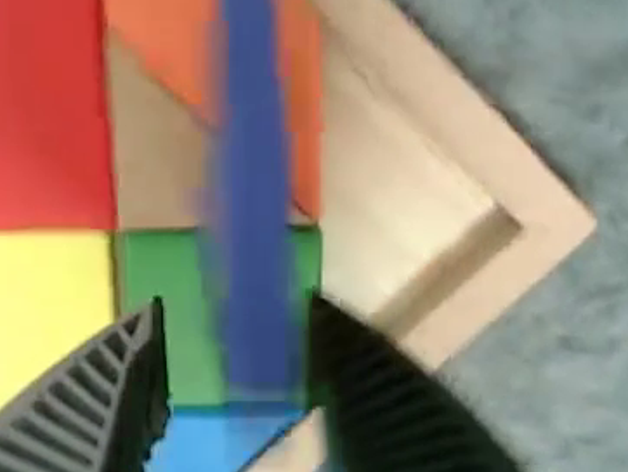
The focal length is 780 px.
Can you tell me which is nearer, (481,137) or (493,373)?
(481,137)

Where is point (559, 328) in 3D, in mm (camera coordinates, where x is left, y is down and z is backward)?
(-49, 18, -161)

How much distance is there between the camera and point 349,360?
113 millimetres

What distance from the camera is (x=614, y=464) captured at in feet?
0.564

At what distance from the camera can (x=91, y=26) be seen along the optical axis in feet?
0.409

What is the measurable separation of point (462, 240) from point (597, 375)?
0.044 meters

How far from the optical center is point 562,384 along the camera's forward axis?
0.541 feet

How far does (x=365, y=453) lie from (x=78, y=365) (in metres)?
0.042

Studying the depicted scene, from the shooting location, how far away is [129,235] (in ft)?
0.450

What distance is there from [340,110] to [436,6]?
0.024 metres

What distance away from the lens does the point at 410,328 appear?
15.2cm

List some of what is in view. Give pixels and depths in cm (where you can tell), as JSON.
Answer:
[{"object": "green square", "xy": [169, 301]}, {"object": "square wooden tray", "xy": [431, 172], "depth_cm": 14.3}, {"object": "light blue triangle", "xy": [203, 460], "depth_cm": 15.4}]

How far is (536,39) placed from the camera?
5.51 inches

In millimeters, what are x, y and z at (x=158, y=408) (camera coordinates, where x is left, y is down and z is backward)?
(24, 27, -120)

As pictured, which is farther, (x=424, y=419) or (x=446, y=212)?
(x=446, y=212)

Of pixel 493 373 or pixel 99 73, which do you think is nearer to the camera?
pixel 99 73

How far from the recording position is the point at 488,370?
0.534 feet
